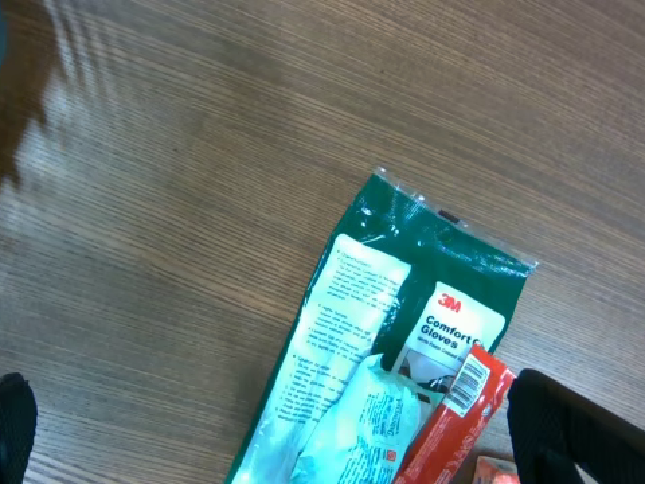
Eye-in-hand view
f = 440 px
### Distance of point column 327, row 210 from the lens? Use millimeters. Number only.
280

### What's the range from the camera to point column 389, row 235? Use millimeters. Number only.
274

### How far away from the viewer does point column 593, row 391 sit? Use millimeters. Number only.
335

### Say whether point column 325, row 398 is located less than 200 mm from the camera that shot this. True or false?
false

